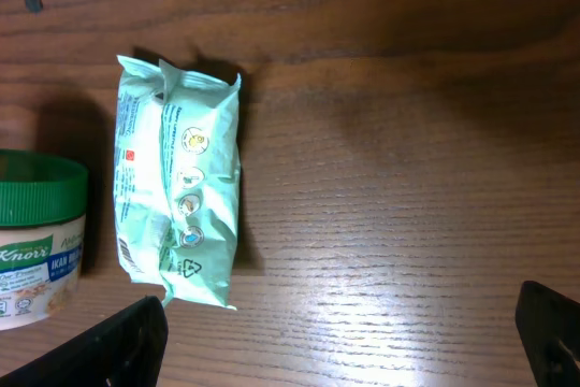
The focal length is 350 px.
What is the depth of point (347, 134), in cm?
17.5
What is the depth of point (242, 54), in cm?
18.1
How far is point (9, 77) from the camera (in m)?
0.218
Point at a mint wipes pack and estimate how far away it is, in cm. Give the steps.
Location: (176, 172)
Edge pixels: (172, 297), (181, 70)
Size in pixels = sqrt((181 - 172)**2 + (297 - 70)**2) = 227 px
Physical size ~ 12.0 cm
Distance = focal length * physical size / size in pixels = 350 * 12.0 / 227 = 18.5 cm
